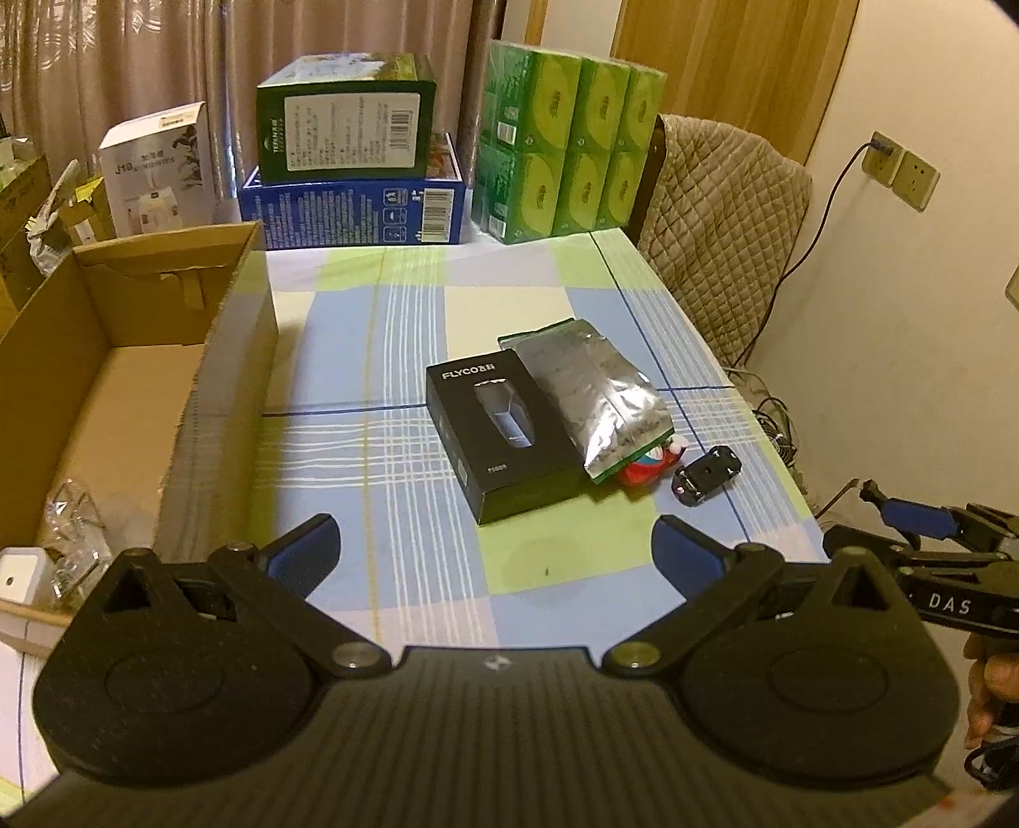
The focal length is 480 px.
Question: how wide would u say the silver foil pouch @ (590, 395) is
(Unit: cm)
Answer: Best guess: 7.0cm.

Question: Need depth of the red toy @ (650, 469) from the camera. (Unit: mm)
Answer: Somewhere near 346mm.

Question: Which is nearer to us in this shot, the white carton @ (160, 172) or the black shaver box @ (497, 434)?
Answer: Should be the black shaver box.

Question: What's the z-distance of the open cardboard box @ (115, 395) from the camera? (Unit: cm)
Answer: 34.8cm or so.

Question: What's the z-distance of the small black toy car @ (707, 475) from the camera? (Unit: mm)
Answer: Roughly 369mm from the viewpoint.

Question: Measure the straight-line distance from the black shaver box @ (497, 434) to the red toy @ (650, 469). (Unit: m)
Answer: Best guess: 0.120m.

